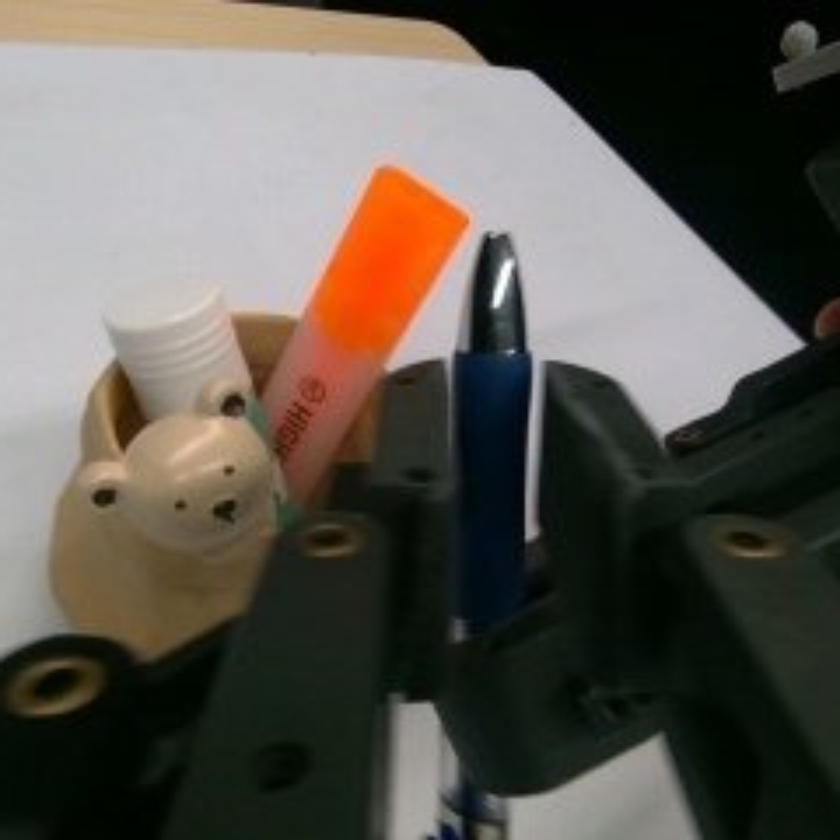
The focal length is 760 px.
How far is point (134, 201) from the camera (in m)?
0.318
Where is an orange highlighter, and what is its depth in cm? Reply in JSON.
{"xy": [355, 334], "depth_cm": 18.4}
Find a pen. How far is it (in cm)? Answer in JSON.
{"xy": [495, 435], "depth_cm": 9.4}
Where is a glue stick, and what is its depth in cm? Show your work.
Position in the image: (176, 351)
Edge pixels: (133, 385), (239, 350)
Size in pixels = √((239 - 133)² + (385 - 350)²) = 112 px
Physical size ≈ 2.4 cm
Depth = focal length · physical size / size in pixels = 760 · 2.4 / 112 = 16.3 cm
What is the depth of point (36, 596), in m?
0.209
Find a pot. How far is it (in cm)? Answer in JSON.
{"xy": [110, 579], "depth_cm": 17.6}
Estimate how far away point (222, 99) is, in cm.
38.7
